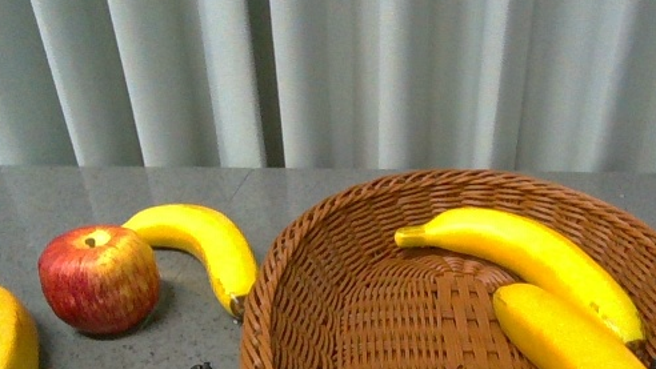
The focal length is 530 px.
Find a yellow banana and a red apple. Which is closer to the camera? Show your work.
Yellow banana: pixel (507, 239), depth ≈ 38.9 cm
Red apple: pixel (98, 269), depth ≈ 33.1 cm
Comparison: 33.1 < 38.9
Closer: red apple
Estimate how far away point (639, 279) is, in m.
0.341
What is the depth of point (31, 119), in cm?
64.7
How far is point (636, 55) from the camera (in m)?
0.584
